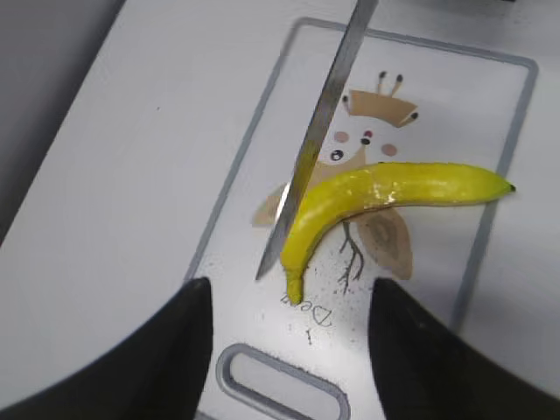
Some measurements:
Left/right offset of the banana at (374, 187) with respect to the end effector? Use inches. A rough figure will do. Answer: right: 3
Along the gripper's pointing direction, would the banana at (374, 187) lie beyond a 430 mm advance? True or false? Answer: False
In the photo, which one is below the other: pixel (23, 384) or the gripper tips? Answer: Pixel (23, 384)
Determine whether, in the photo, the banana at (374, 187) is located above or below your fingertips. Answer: Above
